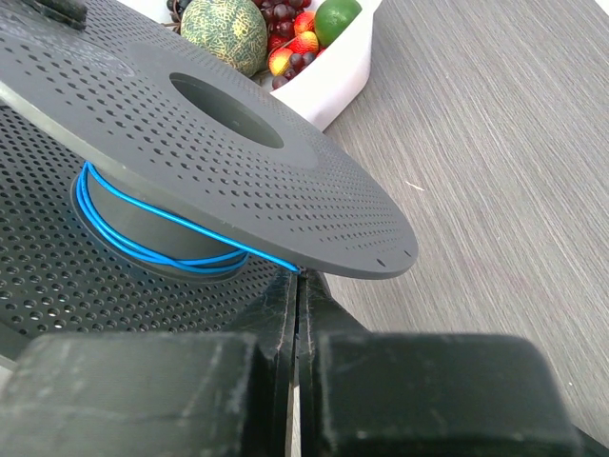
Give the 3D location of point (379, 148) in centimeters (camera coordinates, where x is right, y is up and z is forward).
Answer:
(9.6, 10.5, 48.8)

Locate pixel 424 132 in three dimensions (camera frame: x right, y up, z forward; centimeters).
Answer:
(15.5, 12.4, 48.3)

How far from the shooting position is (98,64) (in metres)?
0.10

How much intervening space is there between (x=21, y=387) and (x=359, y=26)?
0.43 meters

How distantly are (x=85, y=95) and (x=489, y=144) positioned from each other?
0.47m

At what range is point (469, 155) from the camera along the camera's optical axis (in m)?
0.46

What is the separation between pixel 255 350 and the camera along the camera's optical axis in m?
0.04

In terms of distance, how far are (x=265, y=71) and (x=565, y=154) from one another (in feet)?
1.35

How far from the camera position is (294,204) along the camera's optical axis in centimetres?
12.1

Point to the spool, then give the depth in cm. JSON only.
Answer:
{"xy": [320, 196], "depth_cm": 14.4}

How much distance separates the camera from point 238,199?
9.6 cm

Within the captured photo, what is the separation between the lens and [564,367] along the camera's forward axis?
35.5 cm

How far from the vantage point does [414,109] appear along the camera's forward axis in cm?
50.0

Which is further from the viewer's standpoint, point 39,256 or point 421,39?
point 421,39

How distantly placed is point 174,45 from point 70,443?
0.19m

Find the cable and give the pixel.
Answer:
(132,245)

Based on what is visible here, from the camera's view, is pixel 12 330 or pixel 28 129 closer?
pixel 12 330

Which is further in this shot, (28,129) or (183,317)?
(28,129)

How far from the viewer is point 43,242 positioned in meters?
0.12
